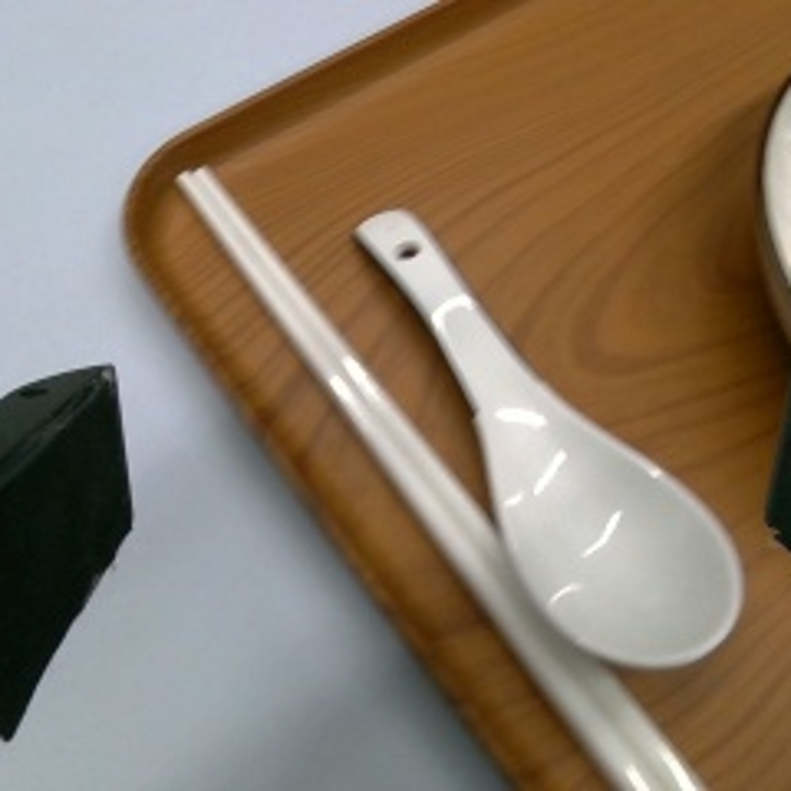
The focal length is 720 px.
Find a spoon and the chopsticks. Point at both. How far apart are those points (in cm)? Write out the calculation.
Spoon: pixel (558, 472), depth ≈ 16.2 cm
Chopsticks: pixel (410, 459), depth ≈ 17.2 cm
Offset in the image plane ≈ 3.4 cm
Depth offset = 17.2 − 16.2 = 1.0 cm
Distance = √(offset in the image plane² + depth offset²) = √(3.4² + 1.0²) = 3.5 cm
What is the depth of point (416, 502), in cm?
16.8
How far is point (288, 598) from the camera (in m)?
0.164
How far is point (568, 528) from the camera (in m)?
0.157
